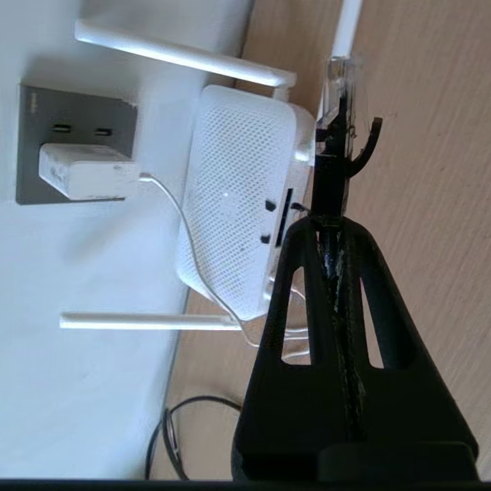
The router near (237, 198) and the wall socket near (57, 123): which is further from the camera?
router
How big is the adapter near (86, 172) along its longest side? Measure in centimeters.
7.1
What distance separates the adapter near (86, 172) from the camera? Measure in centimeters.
30.7
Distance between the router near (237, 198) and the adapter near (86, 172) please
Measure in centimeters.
12.8
